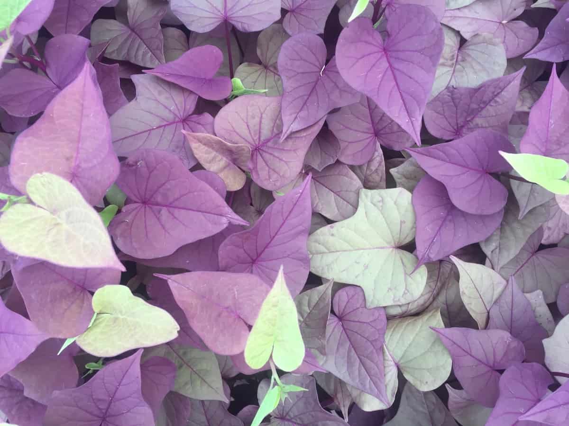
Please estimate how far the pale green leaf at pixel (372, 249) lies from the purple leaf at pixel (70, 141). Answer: 23.8 centimetres
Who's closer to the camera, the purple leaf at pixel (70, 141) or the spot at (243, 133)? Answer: The purple leaf at pixel (70, 141)
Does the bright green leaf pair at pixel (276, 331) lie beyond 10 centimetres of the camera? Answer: Yes
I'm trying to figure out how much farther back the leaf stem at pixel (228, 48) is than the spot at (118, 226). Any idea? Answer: 7.1 centimetres
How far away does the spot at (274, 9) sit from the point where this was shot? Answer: 43.8 centimetres
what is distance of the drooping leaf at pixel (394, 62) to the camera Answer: 40.4 centimetres
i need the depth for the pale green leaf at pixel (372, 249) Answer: 45.8 centimetres
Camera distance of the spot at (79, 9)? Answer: 43.6 centimetres
